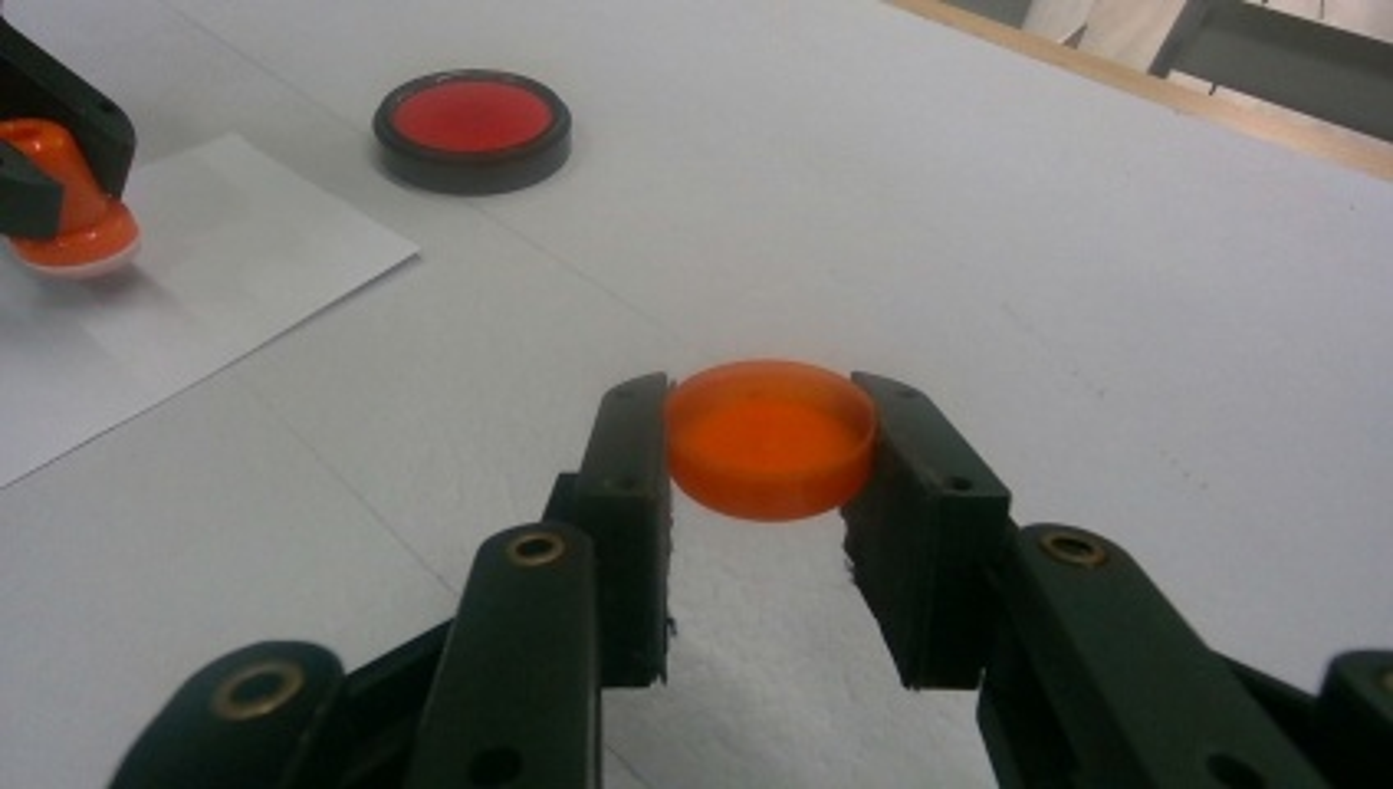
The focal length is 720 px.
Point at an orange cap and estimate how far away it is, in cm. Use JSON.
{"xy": [93, 241], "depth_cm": 17.4}
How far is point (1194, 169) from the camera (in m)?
0.30
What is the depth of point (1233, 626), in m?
0.16
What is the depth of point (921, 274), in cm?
23.6
